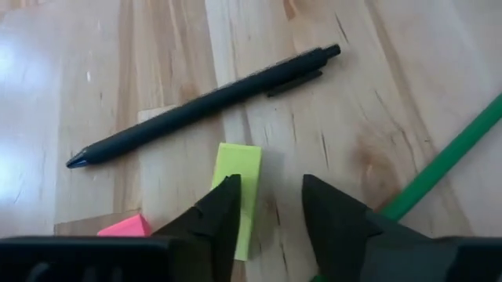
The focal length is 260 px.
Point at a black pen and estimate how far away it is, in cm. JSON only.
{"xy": [205, 102], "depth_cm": 12.4}
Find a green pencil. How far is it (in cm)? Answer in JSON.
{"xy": [449, 159], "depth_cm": 11.1}
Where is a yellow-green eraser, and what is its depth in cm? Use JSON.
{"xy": [242, 160], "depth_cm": 11.2}
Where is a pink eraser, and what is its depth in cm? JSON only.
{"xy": [125, 228], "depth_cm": 11.2}
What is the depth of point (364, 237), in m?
0.059
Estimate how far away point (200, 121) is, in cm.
13.0
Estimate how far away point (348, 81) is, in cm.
12.9
